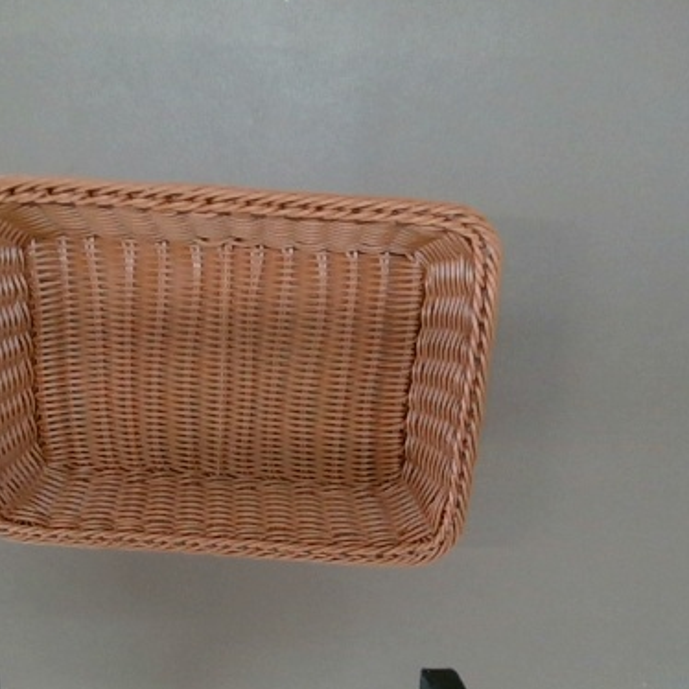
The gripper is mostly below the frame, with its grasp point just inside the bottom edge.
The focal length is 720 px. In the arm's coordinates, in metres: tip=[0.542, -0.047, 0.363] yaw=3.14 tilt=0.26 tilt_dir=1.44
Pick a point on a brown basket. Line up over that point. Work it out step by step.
Brown basket: at (199, 369)
Going straight down, the gripper lands at: (258, 326)
Gap right in the image ≈ -0.043 m
Gap up in the image ≈ -0.031 m
Image right, in the arm's axes = (cos(yaw), sin(yaw)) = (cos(3.14), sin(3.14)) = (-1.000, 0.002)
Image up, in the arm's axes = (-sin(yaw), cos(yaw)) = (-0.002, -1.000)
Move = gap right * image right + gap up * image up = -0.043 * (-1.000, 0.002) + (-0.031) * (-0.002, -1.000) = (0.043, 0.031) m
Target = tip + move = (0.542, -0.047) + (0.043, 0.031) = (0.585, -0.016) m
Length of the move = sqrt(0.043^2 + 0.031^2) = 0.053 m
Lined up already (within 0.02 m)? 0.053 >= 0.02, so no
